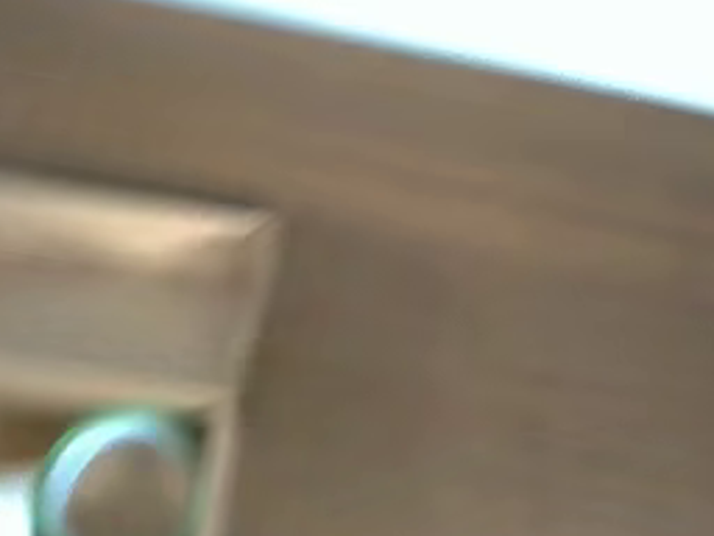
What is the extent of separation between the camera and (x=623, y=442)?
22.67 inches

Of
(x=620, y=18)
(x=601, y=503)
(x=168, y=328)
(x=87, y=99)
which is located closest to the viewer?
(x=168, y=328)

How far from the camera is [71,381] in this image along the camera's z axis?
18.47 inches

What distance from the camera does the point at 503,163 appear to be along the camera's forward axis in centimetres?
65.0

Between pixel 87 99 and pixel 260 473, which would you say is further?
pixel 87 99

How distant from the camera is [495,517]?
1.812 feet

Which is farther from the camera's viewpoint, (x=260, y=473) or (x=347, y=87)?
(x=347, y=87)

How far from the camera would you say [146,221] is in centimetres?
57.2

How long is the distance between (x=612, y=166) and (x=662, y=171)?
36 millimetres

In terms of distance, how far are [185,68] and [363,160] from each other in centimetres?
15.2

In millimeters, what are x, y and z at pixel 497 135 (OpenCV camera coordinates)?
(102, -97, 658)

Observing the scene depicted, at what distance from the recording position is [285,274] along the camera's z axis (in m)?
0.604

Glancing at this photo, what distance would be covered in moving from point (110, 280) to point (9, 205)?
0.266 ft

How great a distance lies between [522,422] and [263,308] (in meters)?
0.180

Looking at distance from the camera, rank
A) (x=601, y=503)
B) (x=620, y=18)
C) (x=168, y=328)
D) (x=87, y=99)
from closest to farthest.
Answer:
(x=168, y=328) → (x=601, y=503) → (x=620, y=18) → (x=87, y=99)

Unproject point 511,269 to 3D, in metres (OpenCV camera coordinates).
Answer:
(0.104, 0.000, 0.617)

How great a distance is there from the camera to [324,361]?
0.583m

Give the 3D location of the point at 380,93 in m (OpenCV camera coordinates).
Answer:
(0.017, -0.129, 0.665)

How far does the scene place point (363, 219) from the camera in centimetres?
62.4

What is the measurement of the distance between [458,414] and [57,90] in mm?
365

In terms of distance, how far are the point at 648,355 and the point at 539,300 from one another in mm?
78

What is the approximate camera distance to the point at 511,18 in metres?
0.626

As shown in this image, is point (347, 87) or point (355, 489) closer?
point (355, 489)
